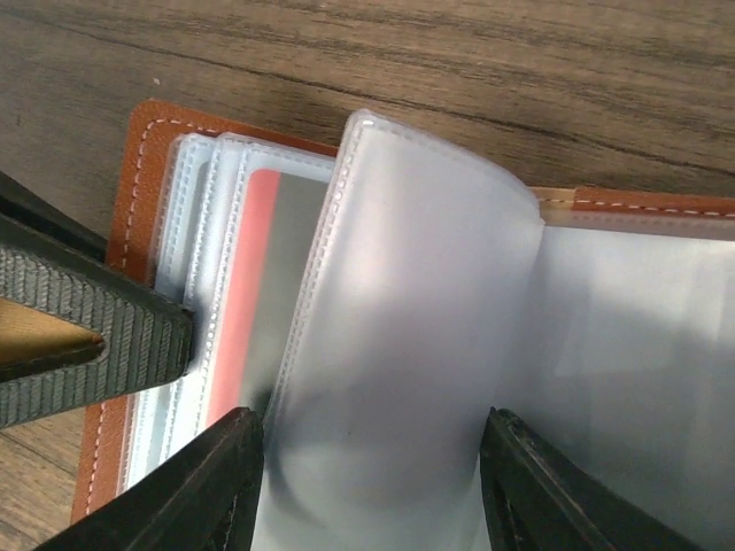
Operator: Please determine how far apart point (620,31) and point (681,313) are. Use m. Leave out the unit.
Robot: 0.065
Operator: What's the depth to point (252,251)? Use m. Leave out the unit.
Robot: 0.091
Operator: Distance from point (252,251) to point (410,41)? Use m. Leave out the unit.
Robot: 0.070
